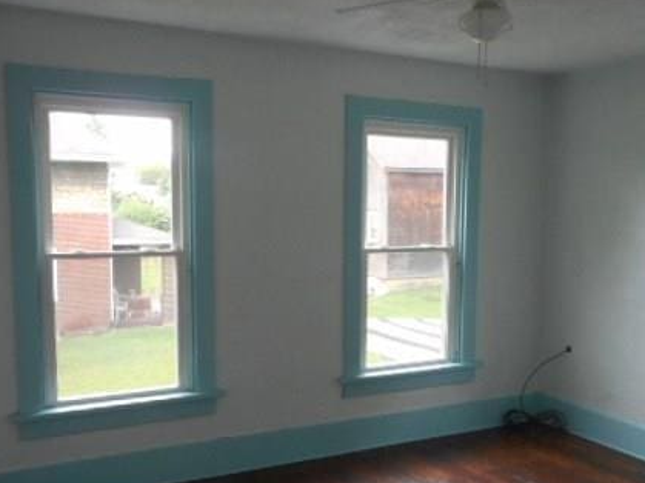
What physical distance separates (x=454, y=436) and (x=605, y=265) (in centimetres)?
152

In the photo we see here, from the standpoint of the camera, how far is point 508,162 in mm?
4756

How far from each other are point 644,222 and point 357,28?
7.02 feet

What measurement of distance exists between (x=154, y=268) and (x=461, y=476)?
2084 mm

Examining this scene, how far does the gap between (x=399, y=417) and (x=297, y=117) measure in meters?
1.99

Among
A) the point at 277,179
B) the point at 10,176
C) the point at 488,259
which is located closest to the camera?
the point at 10,176

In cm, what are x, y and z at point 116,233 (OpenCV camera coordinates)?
(-107, -4, 365)

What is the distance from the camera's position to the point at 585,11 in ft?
10.5

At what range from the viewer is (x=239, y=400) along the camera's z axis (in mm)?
3922

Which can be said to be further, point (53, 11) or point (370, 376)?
point (370, 376)

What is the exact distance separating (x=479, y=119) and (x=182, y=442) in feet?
9.06

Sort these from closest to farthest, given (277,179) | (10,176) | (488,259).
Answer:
(10,176)
(277,179)
(488,259)

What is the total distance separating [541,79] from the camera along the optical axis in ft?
15.9

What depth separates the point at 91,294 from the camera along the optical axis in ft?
11.9

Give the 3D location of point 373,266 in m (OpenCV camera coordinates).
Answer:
(0.32, 0.16, 4.35)

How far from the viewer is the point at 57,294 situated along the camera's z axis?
3.53 m

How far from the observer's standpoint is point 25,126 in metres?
3.37

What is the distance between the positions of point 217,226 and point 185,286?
0.37 m

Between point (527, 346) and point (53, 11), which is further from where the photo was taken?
point (527, 346)

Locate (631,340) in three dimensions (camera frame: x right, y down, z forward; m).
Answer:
(1.96, 0.63, 4.28)

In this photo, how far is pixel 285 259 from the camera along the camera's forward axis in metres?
4.02

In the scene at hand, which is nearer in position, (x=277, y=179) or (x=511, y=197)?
(x=277, y=179)

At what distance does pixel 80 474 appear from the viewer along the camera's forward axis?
11.6ft
